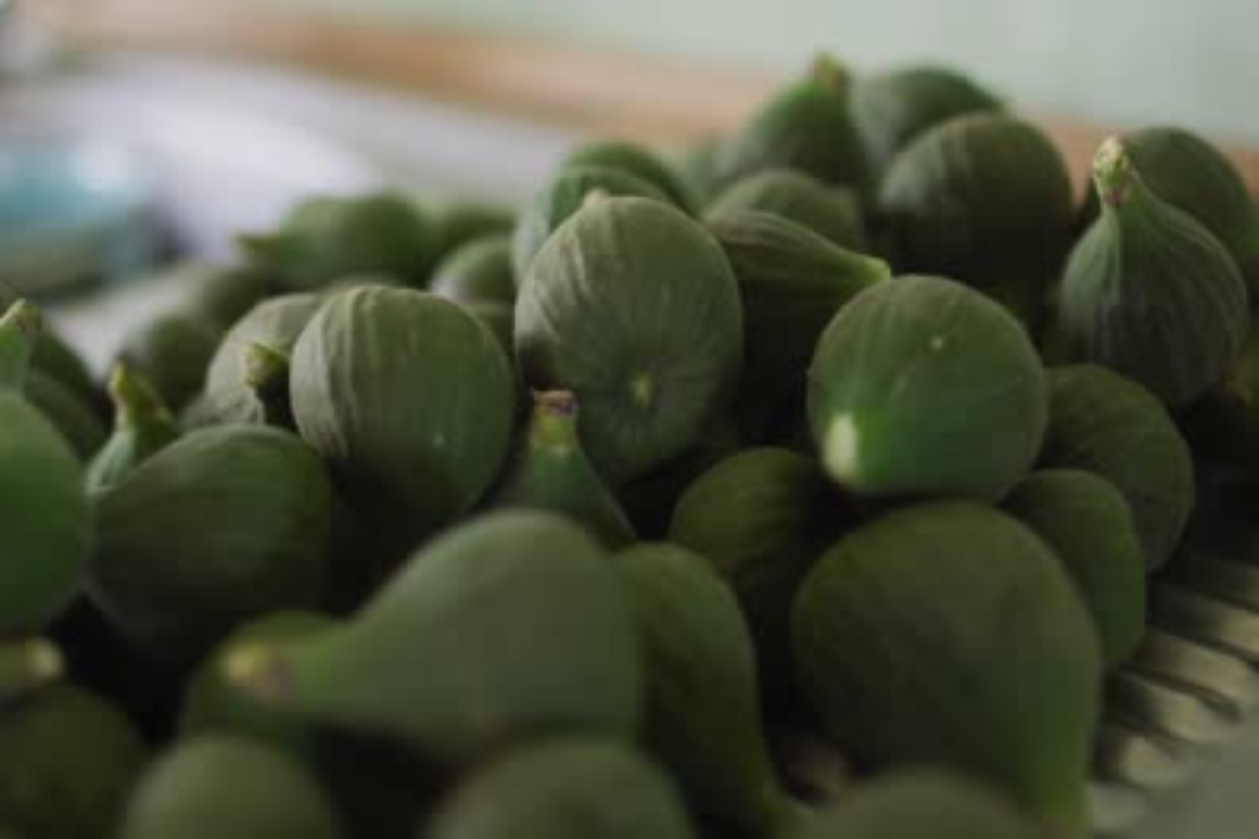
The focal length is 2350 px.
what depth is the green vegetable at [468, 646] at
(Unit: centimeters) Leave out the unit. 36.8
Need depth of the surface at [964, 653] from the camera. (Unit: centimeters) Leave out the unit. 39.8
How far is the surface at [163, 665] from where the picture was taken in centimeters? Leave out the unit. 43.9
